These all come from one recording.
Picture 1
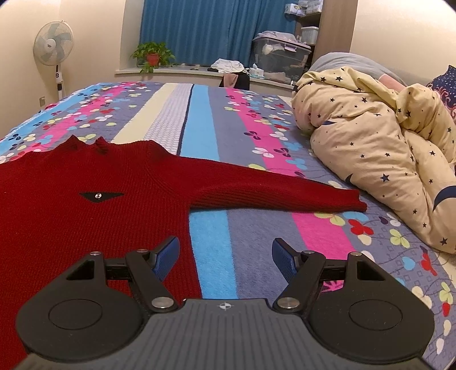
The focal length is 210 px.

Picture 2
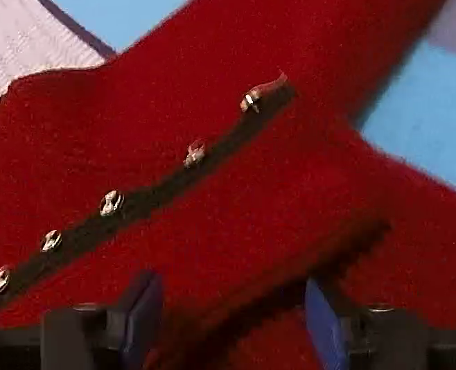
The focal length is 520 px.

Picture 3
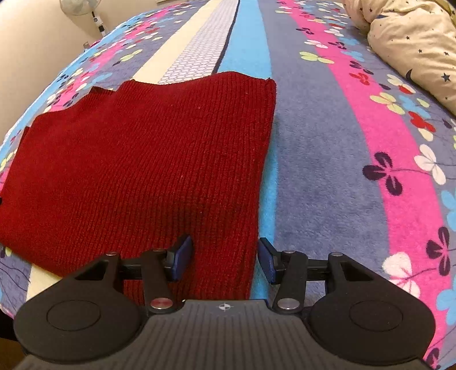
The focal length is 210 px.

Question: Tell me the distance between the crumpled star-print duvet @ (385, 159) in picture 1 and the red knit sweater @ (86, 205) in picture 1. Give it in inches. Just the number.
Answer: 27.1

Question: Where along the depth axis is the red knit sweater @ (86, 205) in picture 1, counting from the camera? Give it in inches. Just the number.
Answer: 12.2

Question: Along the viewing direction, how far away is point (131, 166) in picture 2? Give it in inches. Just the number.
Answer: 9.3

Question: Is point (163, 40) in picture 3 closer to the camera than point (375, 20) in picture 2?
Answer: no

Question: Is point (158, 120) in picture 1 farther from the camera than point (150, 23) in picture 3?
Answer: no

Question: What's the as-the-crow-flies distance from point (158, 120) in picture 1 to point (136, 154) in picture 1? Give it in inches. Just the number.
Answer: 13.3

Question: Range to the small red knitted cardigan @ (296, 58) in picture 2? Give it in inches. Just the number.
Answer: 9.1

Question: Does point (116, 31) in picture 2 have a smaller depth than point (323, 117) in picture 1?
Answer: yes

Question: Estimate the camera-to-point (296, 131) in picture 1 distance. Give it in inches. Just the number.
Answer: 34.0

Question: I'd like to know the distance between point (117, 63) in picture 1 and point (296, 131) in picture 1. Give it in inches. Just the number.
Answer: 71.8

